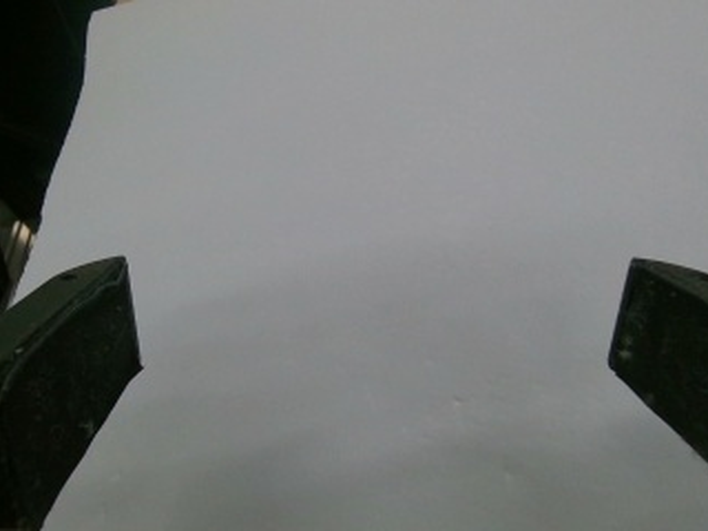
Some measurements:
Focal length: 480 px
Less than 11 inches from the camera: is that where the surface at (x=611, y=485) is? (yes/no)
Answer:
Yes
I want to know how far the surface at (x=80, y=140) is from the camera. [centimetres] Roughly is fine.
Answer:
23 centimetres
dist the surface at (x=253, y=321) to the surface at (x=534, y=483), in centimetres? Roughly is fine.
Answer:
9 centimetres
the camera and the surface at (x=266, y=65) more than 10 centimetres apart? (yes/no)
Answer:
Yes
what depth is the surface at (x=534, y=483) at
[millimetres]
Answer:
113 millimetres
